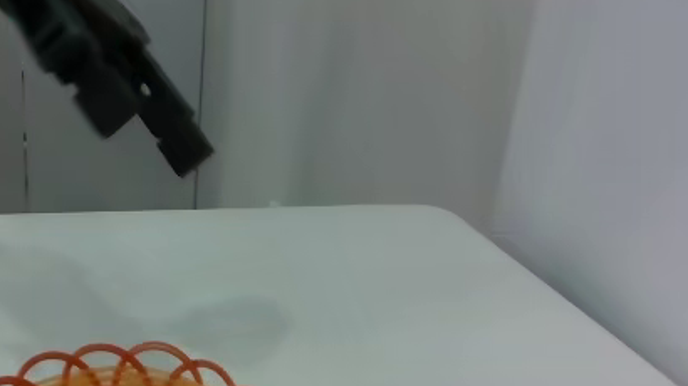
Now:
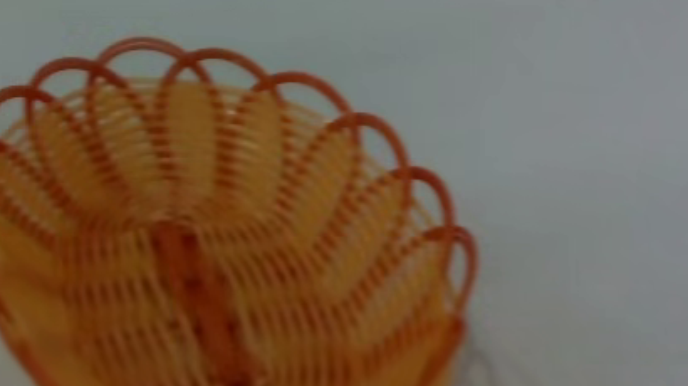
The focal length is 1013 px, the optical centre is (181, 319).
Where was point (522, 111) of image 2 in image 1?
out of view
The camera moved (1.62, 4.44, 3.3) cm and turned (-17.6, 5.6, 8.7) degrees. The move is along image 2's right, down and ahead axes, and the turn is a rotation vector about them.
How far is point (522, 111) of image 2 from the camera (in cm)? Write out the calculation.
Match in image 1: out of view, so can't triangulate
Estimated depth ≈ 44.5 cm
